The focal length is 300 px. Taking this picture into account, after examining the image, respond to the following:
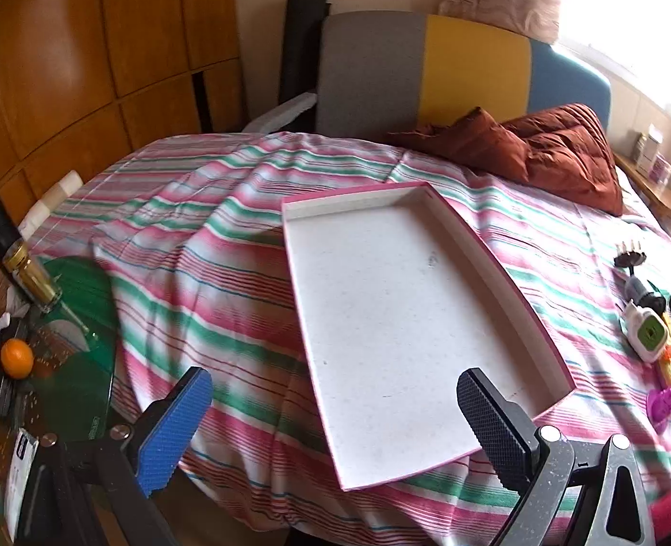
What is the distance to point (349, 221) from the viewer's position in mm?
339

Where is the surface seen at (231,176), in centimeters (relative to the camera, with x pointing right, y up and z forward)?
(-17.0, 15.9, 44.2)

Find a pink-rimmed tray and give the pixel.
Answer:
(408, 315)

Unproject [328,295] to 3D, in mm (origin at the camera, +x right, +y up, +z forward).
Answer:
(-6, -20, 262)

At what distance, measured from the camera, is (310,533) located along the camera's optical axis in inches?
5.91

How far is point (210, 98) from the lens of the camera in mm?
1011

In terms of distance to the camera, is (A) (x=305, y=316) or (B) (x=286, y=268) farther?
(B) (x=286, y=268)

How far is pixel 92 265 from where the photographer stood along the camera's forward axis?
11.88 inches

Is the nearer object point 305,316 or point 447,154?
point 305,316

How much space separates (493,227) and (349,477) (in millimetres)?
325

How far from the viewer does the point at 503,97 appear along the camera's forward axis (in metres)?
0.737

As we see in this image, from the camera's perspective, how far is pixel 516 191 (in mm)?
413

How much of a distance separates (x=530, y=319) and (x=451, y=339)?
0.243 ft

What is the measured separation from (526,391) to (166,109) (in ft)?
4.012

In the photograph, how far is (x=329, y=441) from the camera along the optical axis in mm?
150

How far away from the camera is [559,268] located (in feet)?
0.952

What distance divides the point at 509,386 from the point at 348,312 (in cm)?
15.0

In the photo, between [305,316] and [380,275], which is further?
[380,275]
